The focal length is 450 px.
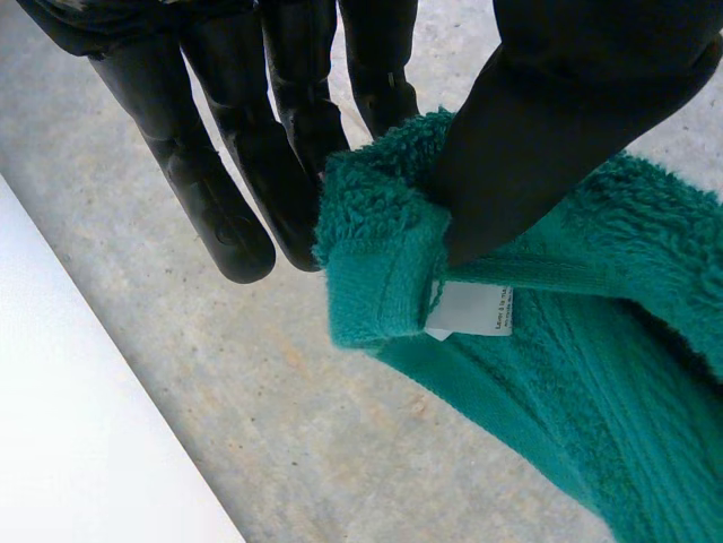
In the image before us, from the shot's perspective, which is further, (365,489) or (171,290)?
(171,290)

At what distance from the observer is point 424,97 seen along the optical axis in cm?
76.2

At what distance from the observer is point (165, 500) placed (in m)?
0.597

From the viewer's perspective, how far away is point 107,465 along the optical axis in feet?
1.856

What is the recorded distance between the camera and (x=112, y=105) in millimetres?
859

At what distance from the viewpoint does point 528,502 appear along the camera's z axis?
0.602m

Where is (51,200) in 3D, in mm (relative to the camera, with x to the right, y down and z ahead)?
(-590, -141, 833)

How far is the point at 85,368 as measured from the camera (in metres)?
0.654

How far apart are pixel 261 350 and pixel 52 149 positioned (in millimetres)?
595

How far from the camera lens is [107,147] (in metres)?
0.839

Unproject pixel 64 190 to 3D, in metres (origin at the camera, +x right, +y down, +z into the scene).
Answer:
(-0.565, -0.161, 0.834)

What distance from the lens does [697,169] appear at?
0.661 metres

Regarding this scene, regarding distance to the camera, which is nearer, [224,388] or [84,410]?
[84,410]

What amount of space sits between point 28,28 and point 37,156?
0.307 meters

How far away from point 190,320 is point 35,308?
221mm

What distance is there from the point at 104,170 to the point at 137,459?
0.534m

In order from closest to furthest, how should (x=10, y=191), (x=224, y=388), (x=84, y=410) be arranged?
(x=84, y=410) < (x=224, y=388) < (x=10, y=191)

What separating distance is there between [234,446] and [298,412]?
11.5 cm

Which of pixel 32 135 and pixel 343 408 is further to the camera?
pixel 32 135

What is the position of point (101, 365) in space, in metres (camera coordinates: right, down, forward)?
(-0.406, 0.141, 0.684)

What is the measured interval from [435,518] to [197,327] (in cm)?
46.9

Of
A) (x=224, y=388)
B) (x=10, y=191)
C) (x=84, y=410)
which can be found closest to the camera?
(x=84, y=410)

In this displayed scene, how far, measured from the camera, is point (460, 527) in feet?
1.997
